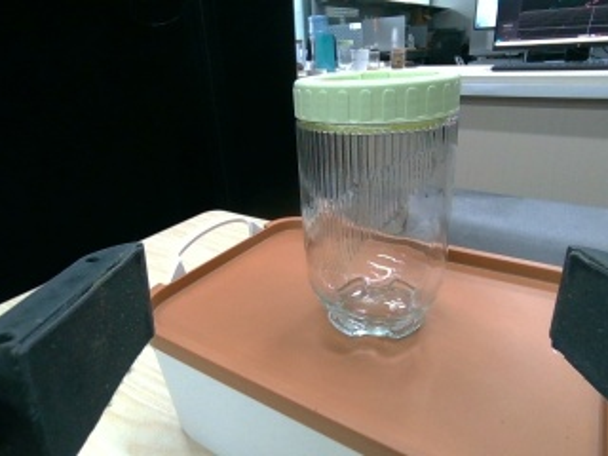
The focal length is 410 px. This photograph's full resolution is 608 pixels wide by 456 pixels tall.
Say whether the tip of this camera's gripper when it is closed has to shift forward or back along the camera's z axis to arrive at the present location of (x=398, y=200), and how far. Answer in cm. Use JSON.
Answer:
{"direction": "forward", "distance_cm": 7.6}

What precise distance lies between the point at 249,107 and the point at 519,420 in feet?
4.571

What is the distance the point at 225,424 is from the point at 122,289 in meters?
0.190

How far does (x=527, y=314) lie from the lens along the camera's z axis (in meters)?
0.237

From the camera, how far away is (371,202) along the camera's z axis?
190mm

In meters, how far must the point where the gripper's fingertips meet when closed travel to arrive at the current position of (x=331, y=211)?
0.087

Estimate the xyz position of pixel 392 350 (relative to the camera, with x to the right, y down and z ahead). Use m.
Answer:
(0.048, 0.066, 0.221)

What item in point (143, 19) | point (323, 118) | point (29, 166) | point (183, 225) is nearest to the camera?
point (323, 118)

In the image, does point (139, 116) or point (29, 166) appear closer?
point (29, 166)

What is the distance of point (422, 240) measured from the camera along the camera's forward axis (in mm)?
200

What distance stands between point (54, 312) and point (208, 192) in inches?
60.48

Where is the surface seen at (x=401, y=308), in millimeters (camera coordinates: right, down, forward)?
(51, 42, 215)

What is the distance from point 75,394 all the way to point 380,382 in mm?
161

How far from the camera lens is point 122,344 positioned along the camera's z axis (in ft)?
0.263

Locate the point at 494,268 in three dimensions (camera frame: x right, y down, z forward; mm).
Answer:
(133, 28, 285)

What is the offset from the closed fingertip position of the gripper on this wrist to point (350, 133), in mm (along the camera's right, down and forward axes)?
(9, -47, 65)

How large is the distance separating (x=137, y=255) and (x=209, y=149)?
4.986 ft

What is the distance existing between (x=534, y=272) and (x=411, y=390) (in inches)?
5.35

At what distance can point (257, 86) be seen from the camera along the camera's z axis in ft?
4.567

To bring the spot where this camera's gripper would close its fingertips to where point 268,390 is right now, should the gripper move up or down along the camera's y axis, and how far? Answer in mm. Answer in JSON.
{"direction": "down", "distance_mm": 68}

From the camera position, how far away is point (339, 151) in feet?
0.601

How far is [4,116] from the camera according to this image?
0.935 metres

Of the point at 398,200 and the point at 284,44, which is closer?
the point at 398,200

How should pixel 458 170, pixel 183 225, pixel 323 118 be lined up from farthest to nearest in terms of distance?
1. pixel 458 170
2. pixel 183 225
3. pixel 323 118

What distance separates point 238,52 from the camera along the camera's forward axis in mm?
1375

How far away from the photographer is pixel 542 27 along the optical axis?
1.517 m
